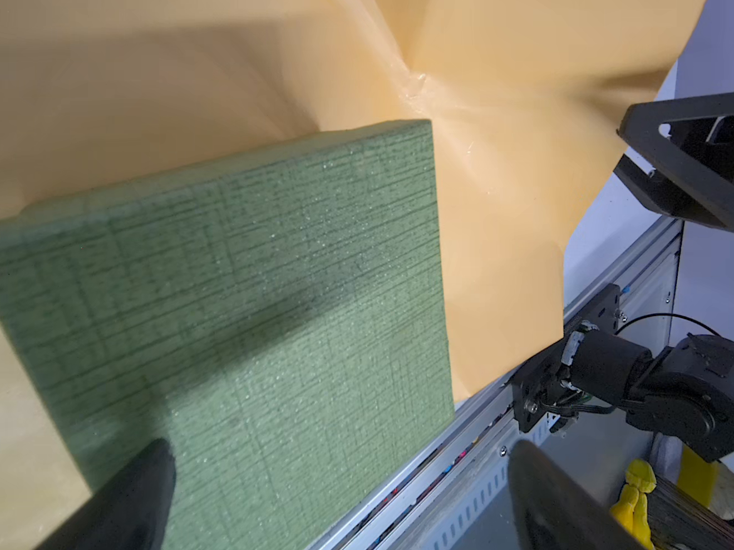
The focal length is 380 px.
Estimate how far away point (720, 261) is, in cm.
54.7
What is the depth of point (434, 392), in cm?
16.5
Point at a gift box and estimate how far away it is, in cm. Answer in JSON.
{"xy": [226, 295], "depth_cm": 10.3}
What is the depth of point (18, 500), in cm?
15.1
